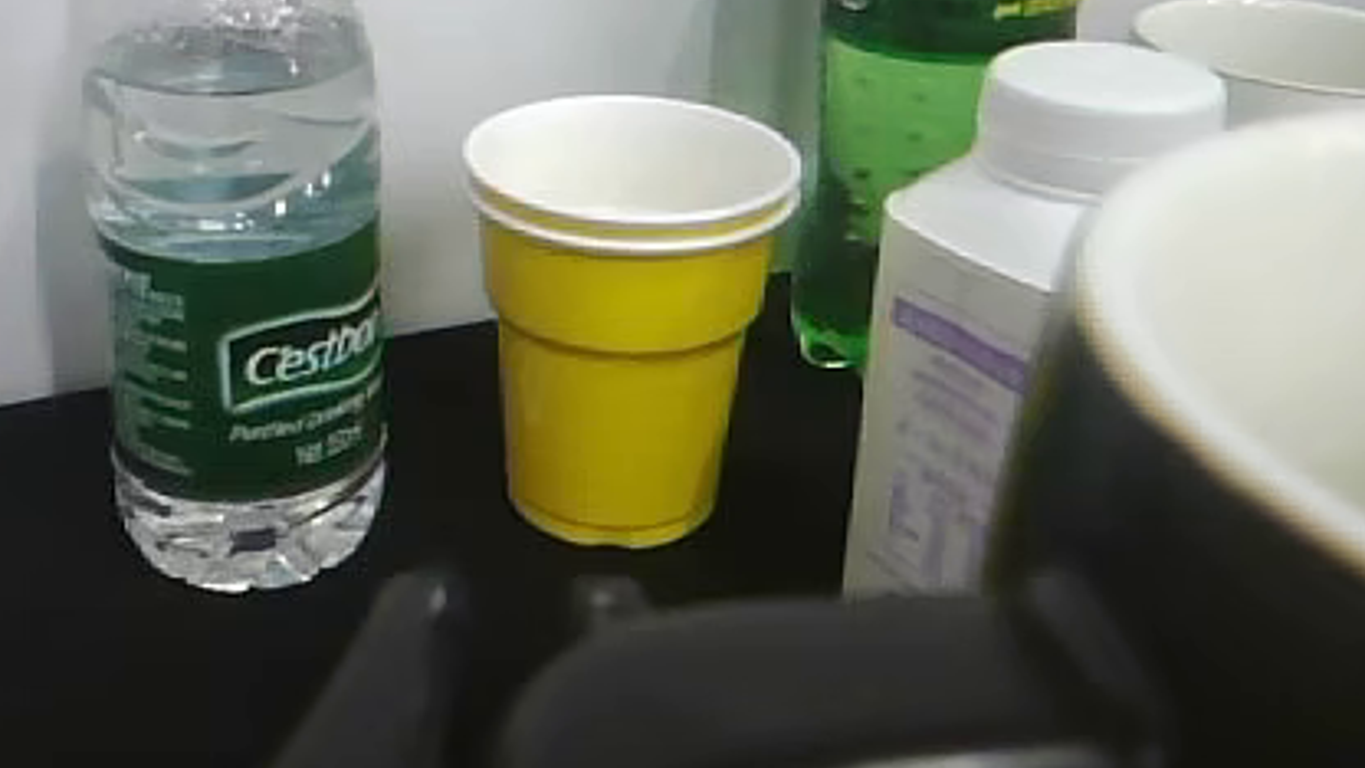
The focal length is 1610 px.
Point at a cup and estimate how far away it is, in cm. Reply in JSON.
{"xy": [608, 372], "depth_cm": 33.3}
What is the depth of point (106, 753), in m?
0.289
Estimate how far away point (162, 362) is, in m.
0.312
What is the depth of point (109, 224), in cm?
31.1
